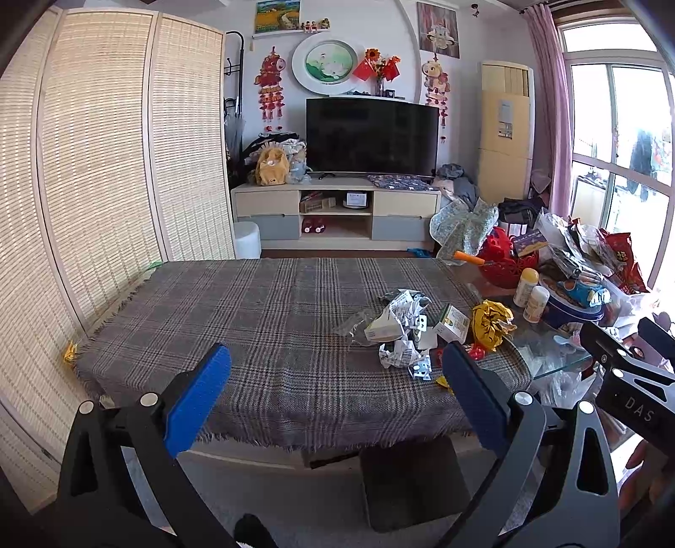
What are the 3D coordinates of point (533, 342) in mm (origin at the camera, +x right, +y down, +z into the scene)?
(441, 159, 451)

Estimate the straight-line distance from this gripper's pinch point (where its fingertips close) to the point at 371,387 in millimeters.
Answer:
298

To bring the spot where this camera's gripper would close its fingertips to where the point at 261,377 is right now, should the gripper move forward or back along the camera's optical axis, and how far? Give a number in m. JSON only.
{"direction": "forward", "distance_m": 0.264}

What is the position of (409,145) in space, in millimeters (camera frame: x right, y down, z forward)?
(569, -1022, 1877)

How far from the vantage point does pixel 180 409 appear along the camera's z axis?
68mm

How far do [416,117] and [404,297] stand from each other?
6.165 feet

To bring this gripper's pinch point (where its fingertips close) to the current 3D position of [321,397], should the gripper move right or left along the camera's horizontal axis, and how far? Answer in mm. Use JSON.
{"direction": "left", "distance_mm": 26}

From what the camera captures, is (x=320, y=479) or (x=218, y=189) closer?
(x=320, y=479)

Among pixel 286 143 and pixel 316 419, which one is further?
pixel 286 143

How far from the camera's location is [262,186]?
1.656 metres

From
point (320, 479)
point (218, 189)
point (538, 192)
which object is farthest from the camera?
point (538, 192)

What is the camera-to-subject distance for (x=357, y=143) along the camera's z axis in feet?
6.137

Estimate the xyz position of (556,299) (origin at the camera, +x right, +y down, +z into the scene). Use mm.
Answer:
(539, 67, 474)

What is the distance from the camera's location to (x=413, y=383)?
1.266 ft

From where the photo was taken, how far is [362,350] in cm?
46.0

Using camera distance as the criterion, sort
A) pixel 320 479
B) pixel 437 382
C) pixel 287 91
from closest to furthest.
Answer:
pixel 437 382
pixel 320 479
pixel 287 91

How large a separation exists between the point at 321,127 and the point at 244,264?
1523 mm

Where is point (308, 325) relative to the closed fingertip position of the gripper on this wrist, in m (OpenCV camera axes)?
(-0.061, 0.074, 0.393)

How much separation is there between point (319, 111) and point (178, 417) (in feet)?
6.980

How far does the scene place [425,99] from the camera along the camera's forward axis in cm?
178.3

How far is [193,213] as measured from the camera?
1.050 m

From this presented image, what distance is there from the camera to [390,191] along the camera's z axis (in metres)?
1.652

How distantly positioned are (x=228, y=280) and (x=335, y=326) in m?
0.349

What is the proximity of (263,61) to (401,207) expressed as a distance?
5.653ft

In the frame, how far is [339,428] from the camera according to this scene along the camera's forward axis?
0.363 m

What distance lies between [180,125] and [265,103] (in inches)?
49.34

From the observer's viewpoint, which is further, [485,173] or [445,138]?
[445,138]
